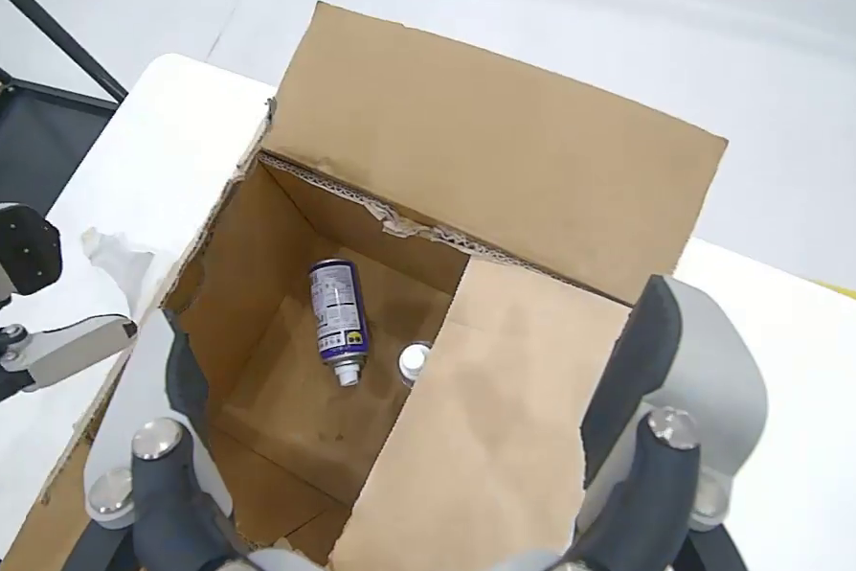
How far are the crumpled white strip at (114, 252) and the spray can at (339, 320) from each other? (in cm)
My estimate is 30.4 cm.
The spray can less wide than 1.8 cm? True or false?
false
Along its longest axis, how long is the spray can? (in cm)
Estimated 12.1 cm.
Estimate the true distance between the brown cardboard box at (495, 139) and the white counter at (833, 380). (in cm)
Just about 38.6 cm.
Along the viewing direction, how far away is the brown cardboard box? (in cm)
I'd estimate 31.8 cm.
